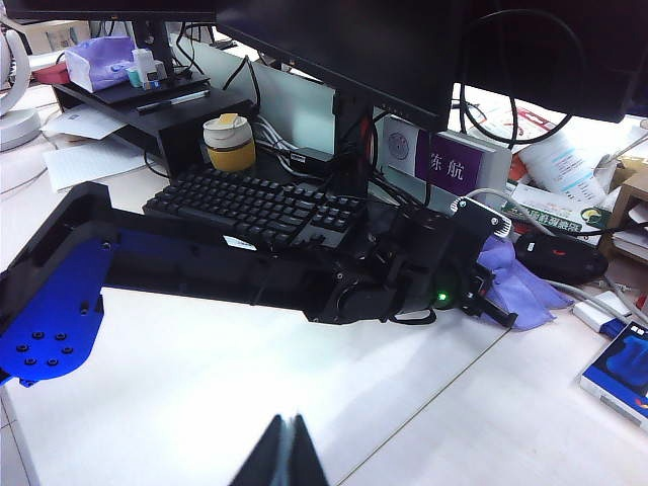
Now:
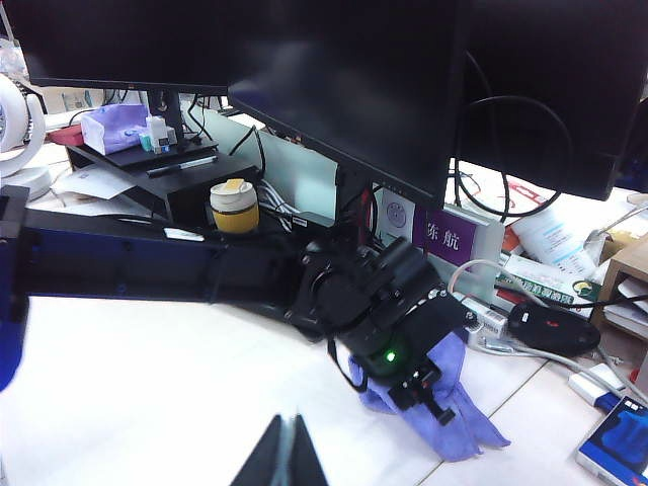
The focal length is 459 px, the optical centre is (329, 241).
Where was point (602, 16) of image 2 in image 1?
out of view
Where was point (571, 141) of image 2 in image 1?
[585, 57]
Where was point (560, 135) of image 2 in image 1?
[573, 51]
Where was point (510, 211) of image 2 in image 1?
[518, 138]
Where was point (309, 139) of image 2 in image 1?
[306, 63]
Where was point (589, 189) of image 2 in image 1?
[602, 111]
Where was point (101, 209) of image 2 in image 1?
[94, 151]
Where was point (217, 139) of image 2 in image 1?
[208, 72]
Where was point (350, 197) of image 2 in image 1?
[350, 125]
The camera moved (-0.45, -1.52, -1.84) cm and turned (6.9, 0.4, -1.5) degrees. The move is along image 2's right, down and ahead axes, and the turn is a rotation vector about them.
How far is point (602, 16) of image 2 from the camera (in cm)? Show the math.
Match in image 1: out of view, so can't triangulate
Depth by eye: about 52.0 cm
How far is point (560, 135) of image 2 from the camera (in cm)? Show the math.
Match in image 1: (573, 51)
Lens distortion: small
Without the rotation = (573, 51) rotated by (-6.9, -0.4, 1.5) degrees = (563, 120)
Disparity in y = 120 - 135 = -15 px
Pixels from centre = 120 - 241 = -121 px
Depth = (focal length * move down - pixels from centre * move ahead) / disparity = (459 * (-1.52) - (-121) * (-1.84)) / (-15) = (-697.68 - 222.64) / (-15) = -920.32 / (-15) = 61.4 cm
